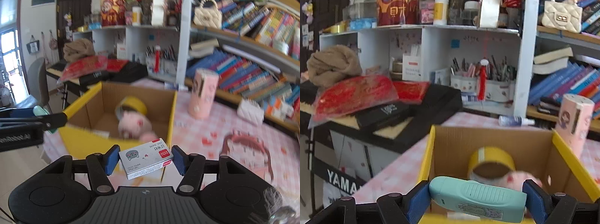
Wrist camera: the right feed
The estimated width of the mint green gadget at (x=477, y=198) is 2.0cm.
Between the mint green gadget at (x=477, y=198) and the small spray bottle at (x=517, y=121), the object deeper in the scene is the small spray bottle.
